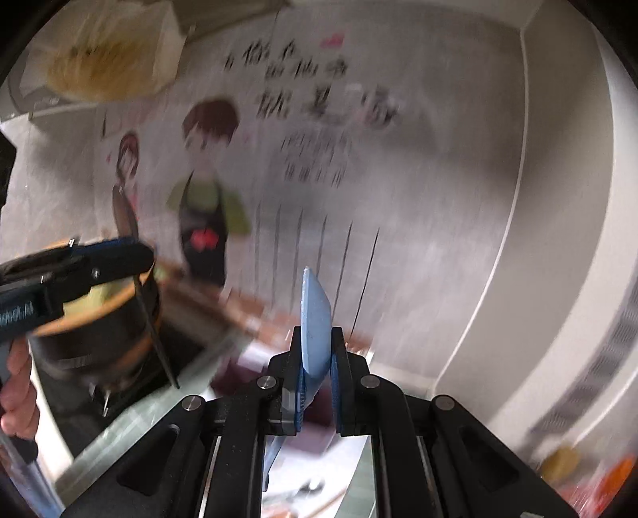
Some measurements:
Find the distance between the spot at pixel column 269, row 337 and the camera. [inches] 19.7 inches
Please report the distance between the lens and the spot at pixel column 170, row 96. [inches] 15.0 inches
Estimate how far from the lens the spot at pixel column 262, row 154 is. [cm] 36.3 centimetres
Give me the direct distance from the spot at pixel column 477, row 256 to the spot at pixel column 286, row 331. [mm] 375 millimetres
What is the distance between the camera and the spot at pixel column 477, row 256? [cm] 29.5 centimetres
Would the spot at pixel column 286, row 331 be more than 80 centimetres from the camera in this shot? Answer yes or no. no
